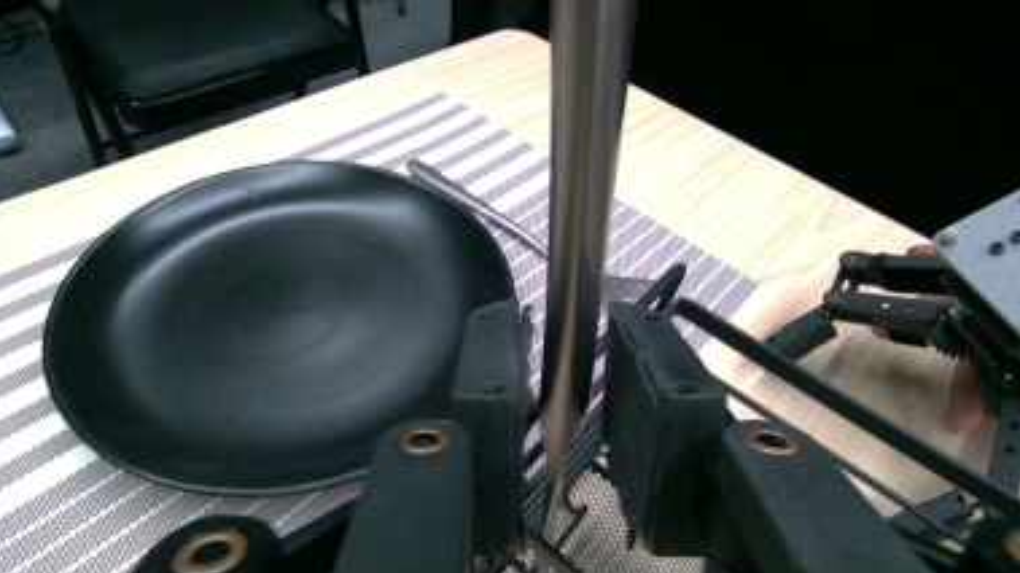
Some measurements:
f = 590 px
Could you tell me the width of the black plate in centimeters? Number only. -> 20.4
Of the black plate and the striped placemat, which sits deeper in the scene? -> black plate
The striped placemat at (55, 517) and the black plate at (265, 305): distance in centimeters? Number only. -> 12.2
